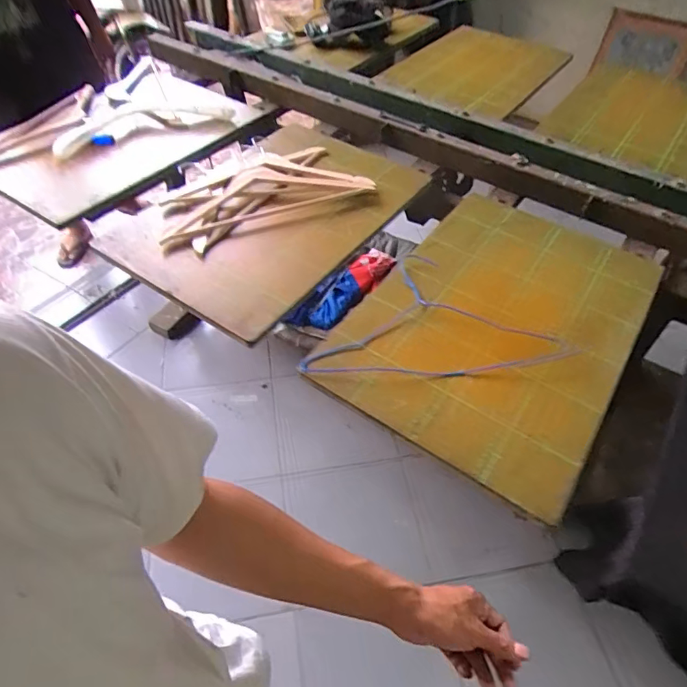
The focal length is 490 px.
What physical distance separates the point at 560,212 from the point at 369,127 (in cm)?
52.9

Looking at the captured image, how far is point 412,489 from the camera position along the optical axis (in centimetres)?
159.6

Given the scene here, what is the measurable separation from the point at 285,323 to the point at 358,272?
1.127 ft

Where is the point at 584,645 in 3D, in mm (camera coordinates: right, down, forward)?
(634, 792, 1295)

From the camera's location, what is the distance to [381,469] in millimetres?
1644

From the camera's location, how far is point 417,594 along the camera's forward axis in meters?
0.500

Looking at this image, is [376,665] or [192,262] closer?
[192,262]

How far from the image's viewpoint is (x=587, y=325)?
80.9 cm

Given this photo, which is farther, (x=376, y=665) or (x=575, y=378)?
(x=376, y=665)

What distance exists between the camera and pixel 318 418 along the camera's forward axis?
69.34 inches

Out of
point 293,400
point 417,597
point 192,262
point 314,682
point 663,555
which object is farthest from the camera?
point 293,400

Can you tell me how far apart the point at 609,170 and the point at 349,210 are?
567 mm

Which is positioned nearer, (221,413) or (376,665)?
(376,665)

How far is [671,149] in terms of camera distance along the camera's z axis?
1191 millimetres

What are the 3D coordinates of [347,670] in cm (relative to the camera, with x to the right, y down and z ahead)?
(1.1, 83.2, 125.4)

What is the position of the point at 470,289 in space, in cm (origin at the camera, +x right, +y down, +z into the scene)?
(22.0, -9.4, 85.5)

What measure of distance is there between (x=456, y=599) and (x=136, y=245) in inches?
30.43

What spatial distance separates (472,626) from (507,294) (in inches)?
21.29

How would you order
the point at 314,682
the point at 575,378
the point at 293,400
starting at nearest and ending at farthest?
1. the point at 575,378
2. the point at 314,682
3. the point at 293,400

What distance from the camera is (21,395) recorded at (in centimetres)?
20.6

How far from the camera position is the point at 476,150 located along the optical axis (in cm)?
110.4

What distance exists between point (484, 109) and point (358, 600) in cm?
139.7

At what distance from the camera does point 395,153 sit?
1191 mm
